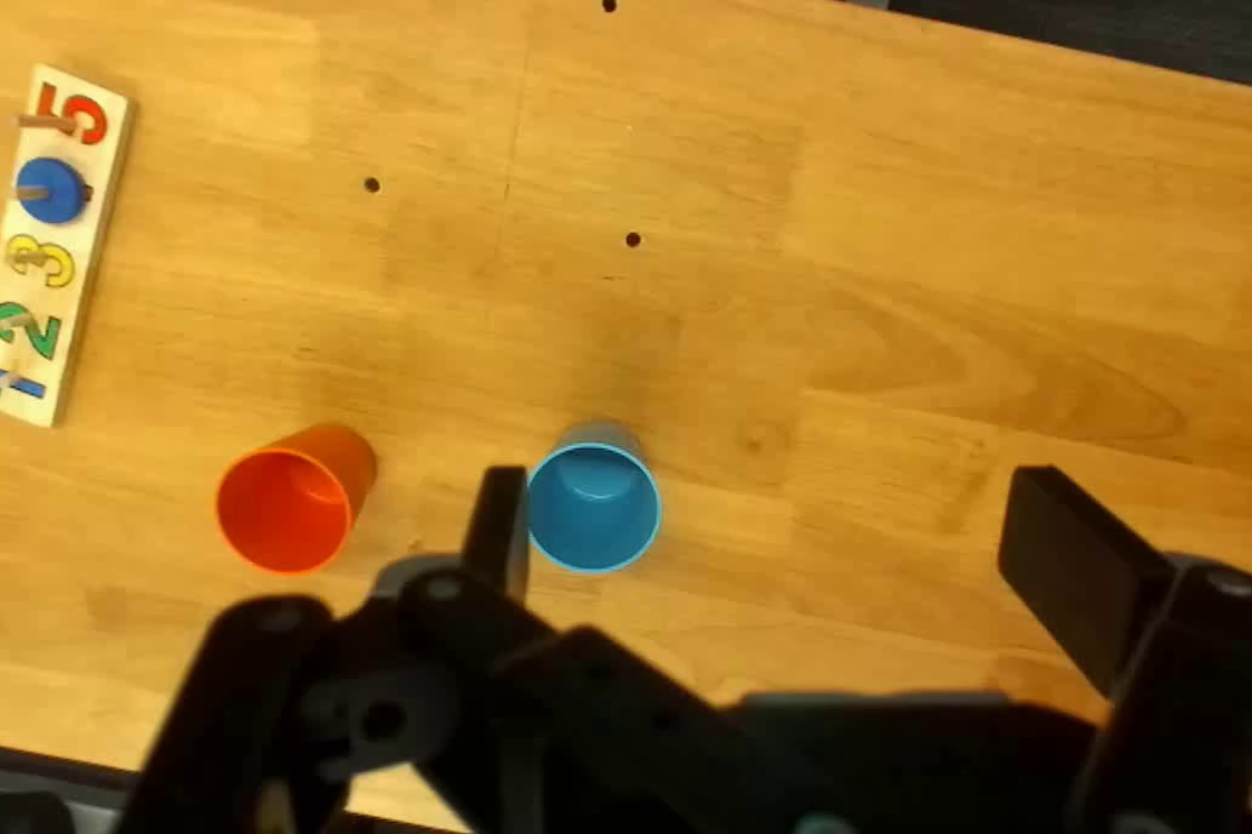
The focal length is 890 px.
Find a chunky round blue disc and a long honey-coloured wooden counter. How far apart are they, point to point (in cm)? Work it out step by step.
Chunky round blue disc: at (59, 200), depth ≈ 53.3 cm
Long honey-coloured wooden counter: at (926, 227), depth ≈ 52.4 cm
Offset in the image plane ≈ 51.6 cm
Depth offset = 53.3 − 52.4 = 0.9 cm
Straight-line distance = √(offset in the image plane² + depth offset²) = √(51.6² + 0.9²) = 51.6 cm
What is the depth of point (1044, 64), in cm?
49.9
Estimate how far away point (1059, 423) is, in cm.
54.9
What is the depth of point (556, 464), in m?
0.57
